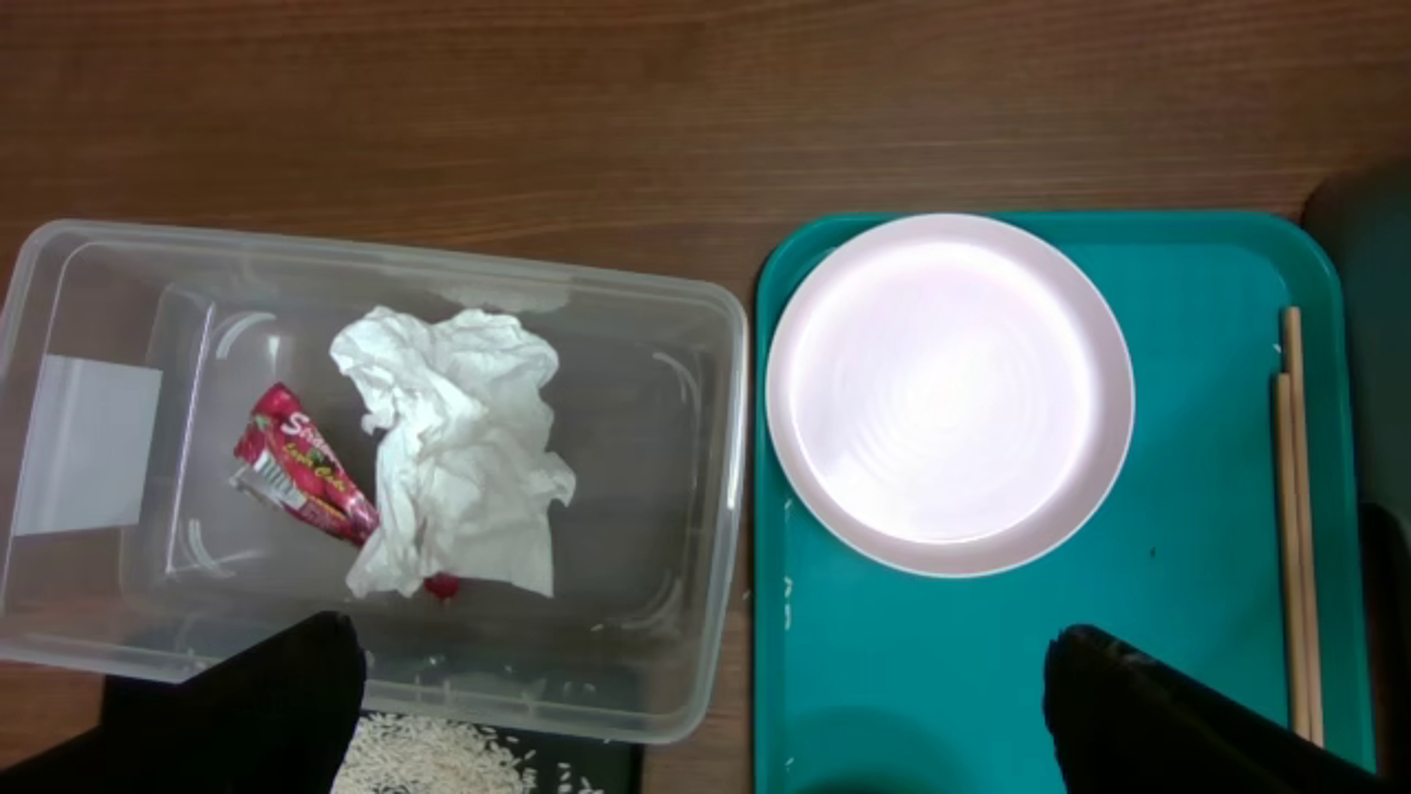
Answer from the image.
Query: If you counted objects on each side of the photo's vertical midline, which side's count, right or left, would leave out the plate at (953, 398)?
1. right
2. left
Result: 2
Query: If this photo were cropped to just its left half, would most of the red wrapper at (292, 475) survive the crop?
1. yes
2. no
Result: 1
